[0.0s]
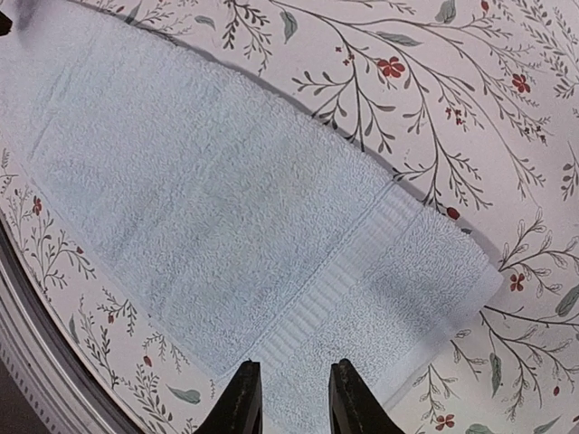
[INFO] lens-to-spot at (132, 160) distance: 7.8 in
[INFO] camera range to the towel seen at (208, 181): 7.4 in
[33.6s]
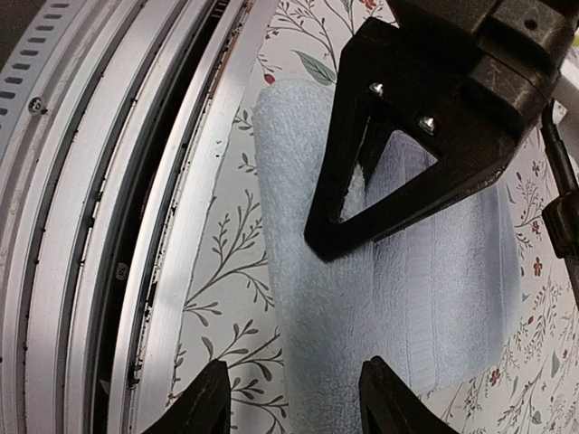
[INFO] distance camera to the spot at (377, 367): 3.2 in
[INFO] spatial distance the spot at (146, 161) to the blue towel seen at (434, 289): 7.5 in
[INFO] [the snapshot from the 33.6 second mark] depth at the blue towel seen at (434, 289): 6.7 in
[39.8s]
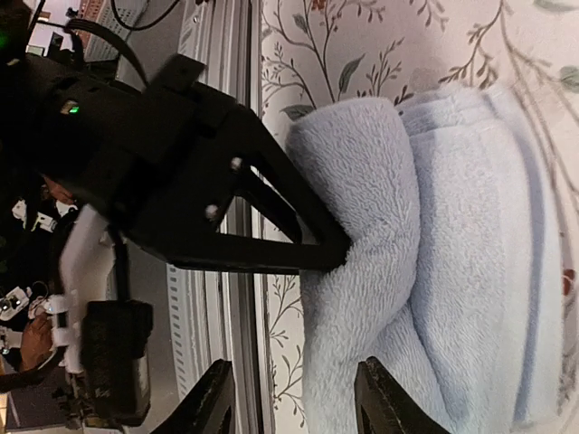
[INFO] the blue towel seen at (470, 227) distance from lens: 4.7 in
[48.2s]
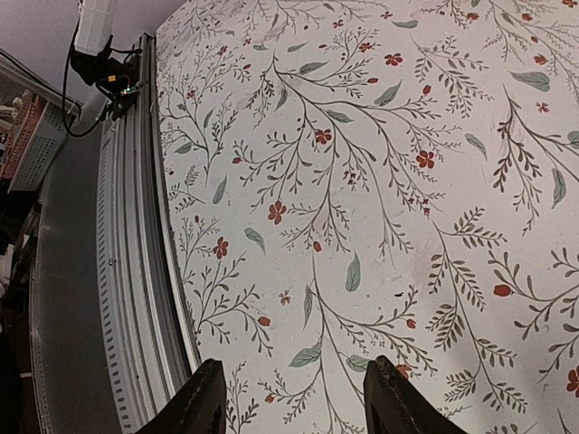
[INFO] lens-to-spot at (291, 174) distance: 10.0 in
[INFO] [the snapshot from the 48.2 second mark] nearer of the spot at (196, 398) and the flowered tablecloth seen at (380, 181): the spot at (196, 398)
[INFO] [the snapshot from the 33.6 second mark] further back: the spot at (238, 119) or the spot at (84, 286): the spot at (238, 119)
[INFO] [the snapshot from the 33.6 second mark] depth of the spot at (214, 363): 3.4 in
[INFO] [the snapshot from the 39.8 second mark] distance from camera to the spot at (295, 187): 5.0 in
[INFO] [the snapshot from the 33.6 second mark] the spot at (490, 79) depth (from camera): 2.4 in
